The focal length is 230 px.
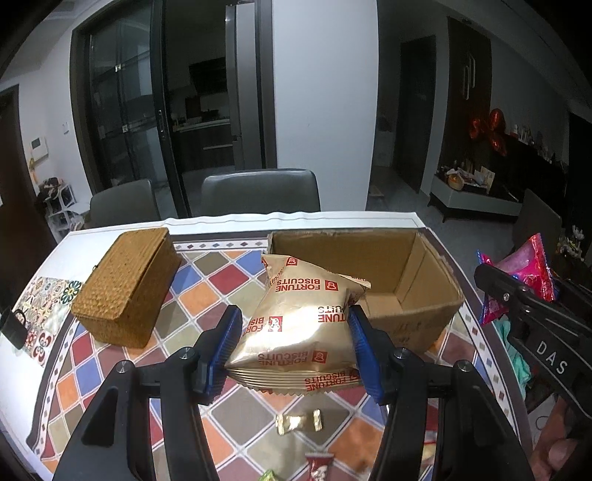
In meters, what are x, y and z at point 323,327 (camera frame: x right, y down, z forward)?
(0.012, 0.031, 0.088)

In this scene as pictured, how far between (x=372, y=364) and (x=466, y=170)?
106.93 inches

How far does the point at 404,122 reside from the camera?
2.627 metres

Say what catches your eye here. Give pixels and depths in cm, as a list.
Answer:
- closed woven box (125,289): 30.7 cm
- open cardboard box (437,296): 27.1 cm
- tiled tablecloth (207,285): 44.4 cm

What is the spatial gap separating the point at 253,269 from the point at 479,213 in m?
2.841

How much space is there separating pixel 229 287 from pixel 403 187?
112.79 inches

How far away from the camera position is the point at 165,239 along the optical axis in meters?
0.430

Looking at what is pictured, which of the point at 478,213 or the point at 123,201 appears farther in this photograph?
the point at 478,213

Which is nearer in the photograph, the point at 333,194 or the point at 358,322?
the point at 358,322

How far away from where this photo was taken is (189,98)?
2.711 metres

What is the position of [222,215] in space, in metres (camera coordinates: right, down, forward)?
(-0.219, -0.114, 0.681)

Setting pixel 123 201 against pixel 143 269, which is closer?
pixel 143 269

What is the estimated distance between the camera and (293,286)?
105 mm

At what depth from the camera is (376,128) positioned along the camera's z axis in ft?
3.788

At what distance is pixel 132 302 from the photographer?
29.8 centimetres

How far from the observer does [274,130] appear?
3.830 feet

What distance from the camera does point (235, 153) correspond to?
1.484 m

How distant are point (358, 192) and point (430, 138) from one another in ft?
5.172
